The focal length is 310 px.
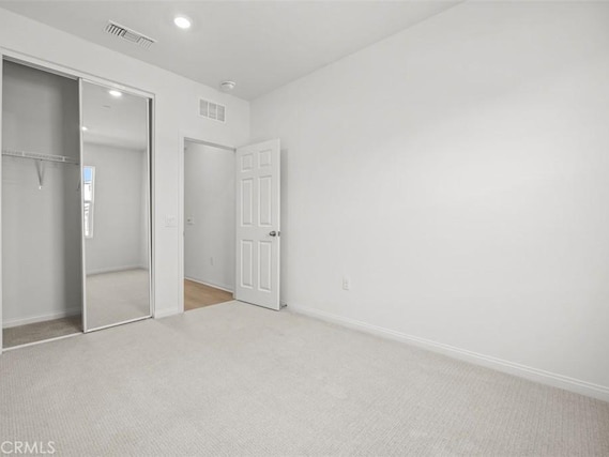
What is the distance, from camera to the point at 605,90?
1.96 m

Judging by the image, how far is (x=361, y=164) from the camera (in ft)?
10.3

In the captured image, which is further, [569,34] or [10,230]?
[10,230]

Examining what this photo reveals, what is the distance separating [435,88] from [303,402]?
2622mm

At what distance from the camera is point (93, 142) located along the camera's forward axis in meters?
3.06

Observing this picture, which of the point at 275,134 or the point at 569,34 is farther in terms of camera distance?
the point at 275,134

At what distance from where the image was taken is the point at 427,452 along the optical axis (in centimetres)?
151

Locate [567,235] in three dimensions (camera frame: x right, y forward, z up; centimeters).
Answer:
(173, 208, -5)

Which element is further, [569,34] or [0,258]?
[0,258]

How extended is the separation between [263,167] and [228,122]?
87 cm

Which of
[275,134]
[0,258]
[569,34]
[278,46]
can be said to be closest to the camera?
[569,34]

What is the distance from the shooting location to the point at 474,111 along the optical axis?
2.43m

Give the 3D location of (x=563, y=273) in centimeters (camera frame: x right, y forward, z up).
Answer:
(172, 209, -30)

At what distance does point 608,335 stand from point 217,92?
4.39 metres

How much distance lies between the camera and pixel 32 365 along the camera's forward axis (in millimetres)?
2287

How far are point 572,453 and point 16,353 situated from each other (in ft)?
12.4

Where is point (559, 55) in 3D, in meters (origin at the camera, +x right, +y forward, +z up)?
(1.69, 2.09, 1.15)

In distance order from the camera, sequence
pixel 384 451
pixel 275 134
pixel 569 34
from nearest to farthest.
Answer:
pixel 384 451, pixel 569 34, pixel 275 134

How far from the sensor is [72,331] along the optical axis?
9.93ft

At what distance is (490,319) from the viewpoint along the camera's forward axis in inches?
93.9

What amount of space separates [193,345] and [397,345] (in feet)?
5.98

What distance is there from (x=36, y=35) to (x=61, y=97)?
36.7 inches

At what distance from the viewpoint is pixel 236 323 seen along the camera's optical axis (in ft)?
10.8
